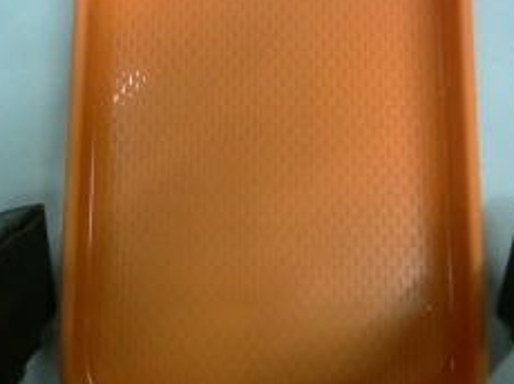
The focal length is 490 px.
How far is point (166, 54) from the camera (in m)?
0.100
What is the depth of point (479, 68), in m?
0.101
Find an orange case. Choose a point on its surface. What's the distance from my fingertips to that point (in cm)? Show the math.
Where the fingertips would meet: at (277, 240), depth ≈ 11.2 cm
Orange case: at (273, 264), depth ≈ 9.5 cm
Ahead = object depth - fingertip depth = 9.5 - 11.2 = -1.7 cm
Right of the fingertips ≈ -0.2 cm
Down from the fingertips ≈ 0.4 cm
Distance = sqrt(ahead^2 + right^2 + down^2) = sqrt((-1.7)^2 + (-0.2)^2 + 0.4^2) = 1.8 cm
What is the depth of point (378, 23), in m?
0.101
